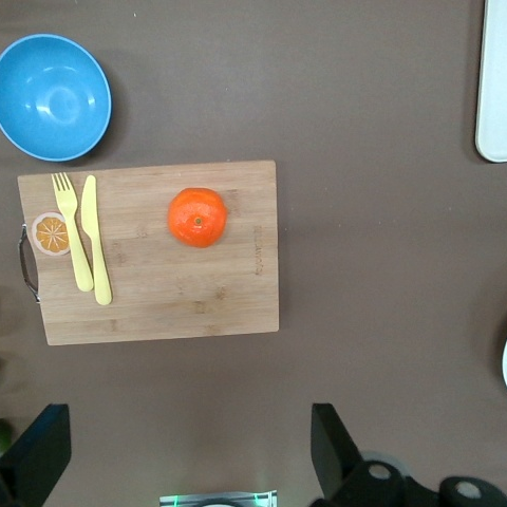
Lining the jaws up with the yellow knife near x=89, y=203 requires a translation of 15.5 cm to the left and 10.0 cm up.
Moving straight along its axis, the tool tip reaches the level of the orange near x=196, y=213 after 32.0 cm.
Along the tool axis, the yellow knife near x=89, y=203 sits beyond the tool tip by 37.0 cm.
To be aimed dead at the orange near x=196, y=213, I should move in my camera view up.
